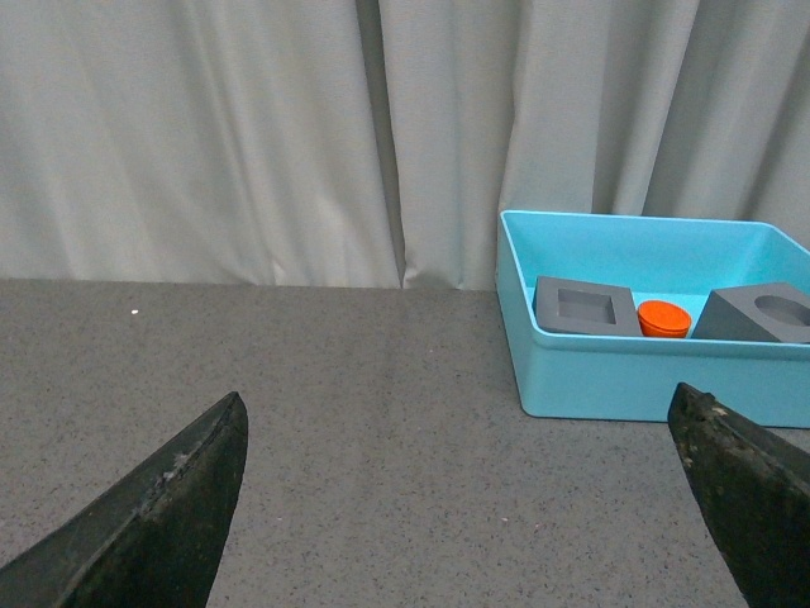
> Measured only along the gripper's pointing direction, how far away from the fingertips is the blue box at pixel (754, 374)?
roughly 25.4 centimeters
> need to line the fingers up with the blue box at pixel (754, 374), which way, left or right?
right
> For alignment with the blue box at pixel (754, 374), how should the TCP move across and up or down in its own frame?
28.0 centimeters to the right, 18.5 centimeters down
